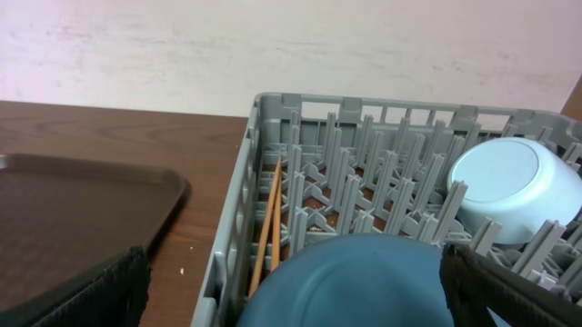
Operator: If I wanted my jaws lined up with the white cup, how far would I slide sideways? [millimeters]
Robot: Right by 220 millimetres
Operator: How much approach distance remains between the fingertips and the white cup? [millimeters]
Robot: 167 millimetres
